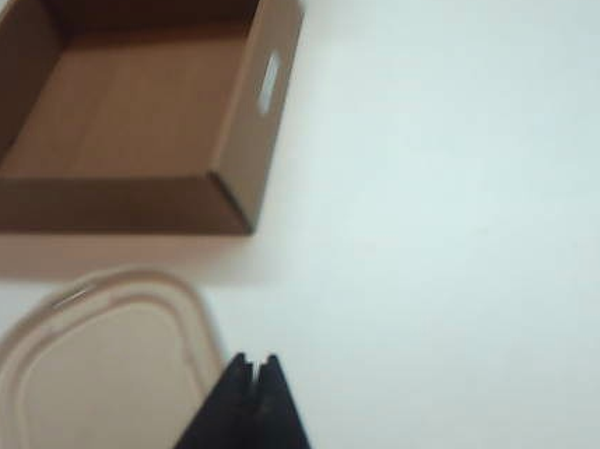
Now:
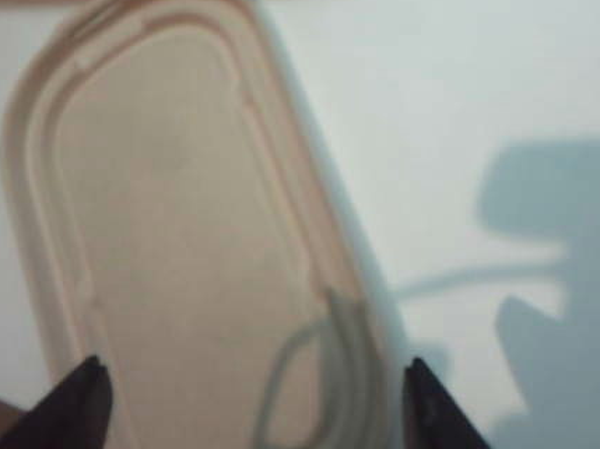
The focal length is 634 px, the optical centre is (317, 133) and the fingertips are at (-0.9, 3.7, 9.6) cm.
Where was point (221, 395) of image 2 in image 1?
out of view
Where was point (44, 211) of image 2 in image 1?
[2, 446]
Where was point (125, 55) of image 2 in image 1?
[92, 321]
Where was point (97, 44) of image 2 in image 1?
[70, 312]
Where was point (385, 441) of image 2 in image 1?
out of view
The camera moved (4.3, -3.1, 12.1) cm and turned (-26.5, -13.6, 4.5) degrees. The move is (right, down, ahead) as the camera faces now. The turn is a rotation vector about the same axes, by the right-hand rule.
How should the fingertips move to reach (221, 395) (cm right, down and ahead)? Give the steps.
Same point in image 1: out of view, so can't triangulate
Depth ≈ 19.7 cm
Right of the camera = (x - centre x) * depth / focal length = (221 - 317) * 19.7 / 634 = -3.0 cm
Down from the camera = (y - centre y) * depth / focal length = (395 - 133) * 19.7 / 634 = 8.1 cm
Offset = (right, down, depth) - fingertips = (-3.0, 8.1, 19.7) - (-0.9, 3.7, 9.6) = (-2.1, 4.4, 10.1) cm
Between the fingers? no
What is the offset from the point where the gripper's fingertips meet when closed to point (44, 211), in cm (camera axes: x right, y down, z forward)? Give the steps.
Same point in image 1: (2, 446)
Lens distortion: small
With the camera's turn undone = (2, 446) rotated by (26.5, 13.6, -4.5) degrees = (207, 133)
Parallax in x = 207 - 44 = 163 px
Pixels from centre = 207 - 317 = -110 px
Depth = (focal length * move right - pixels from centre * move ahead) / parallax = (634 * 4.3 - (-110) * 12.1) / 163 = (2726.2 - (-1331)) / 163 = 4057.2 / 163 = 24.9 cm
Right of the camera = (x - centre x) * depth / focal length = (44 - 317) * 24.9 / 634 = -10.7 cm
Down from the camera = (y - centre y) * depth / focal length = (211 - 133) * 24.9 / 634 = 3.1 cm
Offset = (right, down, depth) - fingertips = (-10.7, 3.1, 24.9) - (-0.9, 3.7, 9.6) = (-9.8, -0.6, 15.3) cm
Between the fingers? no
